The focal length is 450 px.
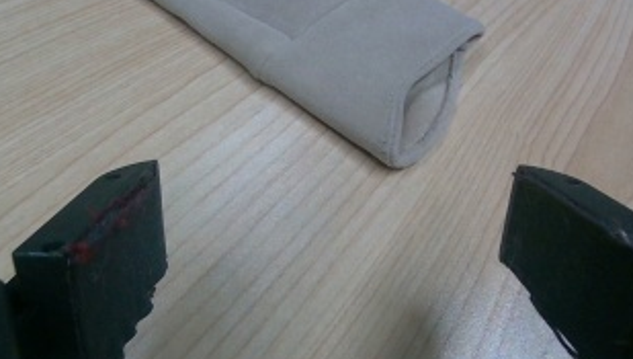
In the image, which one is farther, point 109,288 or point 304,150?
point 304,150

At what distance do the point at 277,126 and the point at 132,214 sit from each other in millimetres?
78

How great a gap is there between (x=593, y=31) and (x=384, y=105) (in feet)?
0.40

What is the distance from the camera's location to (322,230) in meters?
0.13

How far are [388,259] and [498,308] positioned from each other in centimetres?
3.1

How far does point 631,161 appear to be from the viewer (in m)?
0.16

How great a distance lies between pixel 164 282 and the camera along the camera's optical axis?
0.367 feet

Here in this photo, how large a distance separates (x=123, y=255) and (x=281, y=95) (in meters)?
0.10

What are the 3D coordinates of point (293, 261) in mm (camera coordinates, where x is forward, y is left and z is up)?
(120, 6, -22)

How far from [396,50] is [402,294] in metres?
0.09

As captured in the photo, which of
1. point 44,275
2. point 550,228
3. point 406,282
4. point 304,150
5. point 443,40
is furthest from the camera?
point 443,40

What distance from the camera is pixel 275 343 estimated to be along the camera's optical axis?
10.7 centimetres

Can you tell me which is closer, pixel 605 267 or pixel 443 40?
pixel 605 267

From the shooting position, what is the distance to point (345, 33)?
0.17 m

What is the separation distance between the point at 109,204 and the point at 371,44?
126mm

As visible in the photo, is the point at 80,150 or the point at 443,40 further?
the point at 443,40

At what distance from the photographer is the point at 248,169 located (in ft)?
0.45

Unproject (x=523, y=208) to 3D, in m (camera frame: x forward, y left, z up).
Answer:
(0.093, -0.042, -0.006)

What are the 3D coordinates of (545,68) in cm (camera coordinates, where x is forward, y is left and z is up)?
(18.4, -9.3, 4.5)

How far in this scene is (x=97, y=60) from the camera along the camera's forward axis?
0.506 ft

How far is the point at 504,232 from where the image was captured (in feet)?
0.33

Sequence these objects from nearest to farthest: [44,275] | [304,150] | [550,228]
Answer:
[44,275] → [550,228] → [304,150]

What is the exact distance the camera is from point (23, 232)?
0.373 feet
